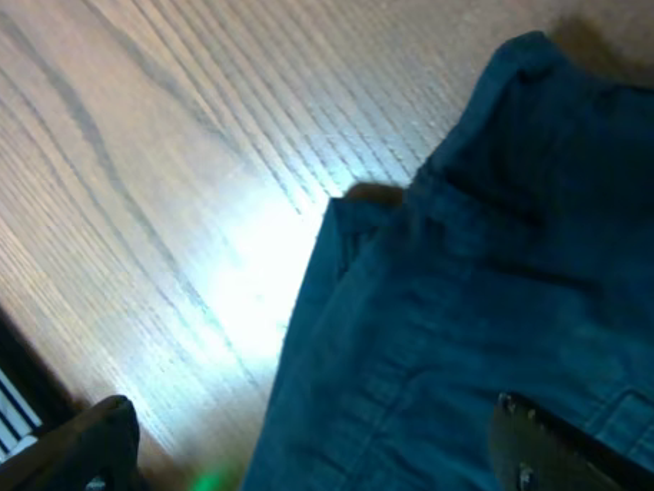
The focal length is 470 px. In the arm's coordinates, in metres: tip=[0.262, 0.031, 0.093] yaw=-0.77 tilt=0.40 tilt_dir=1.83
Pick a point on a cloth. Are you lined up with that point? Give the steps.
Cloth: at (540, 285)
Going straight down, the gripper lands at: (386, 297)
Error right in the picture ≈ 0.050 m
Error up in the picture ≈ 0.010 m
Picture right, in the arm's axes = (cos(yaw), sin(yaw)) = (cos(-0.77), sin(-0.77)) = (0.718, -0.696)
Picture up, in the arm's axes = (-sin(yaw), cos(yaw)) = (0.696, 0.718)
Move = error right × picture right + error up × picture up = 0.050 × (0.718, -0.696) + 0.010 × (0.696, 0.718) = (0.043, -0.028) m
Target = tip + move = (0.262, 0.031) + (0.043, -0.028) = (0.305, 0.003) m
Distance to move = √(0.043² + (-0.028)²) = 0.051 m
Lined up (within 0.02 m)? 0.051 ≥ 0.02, so no
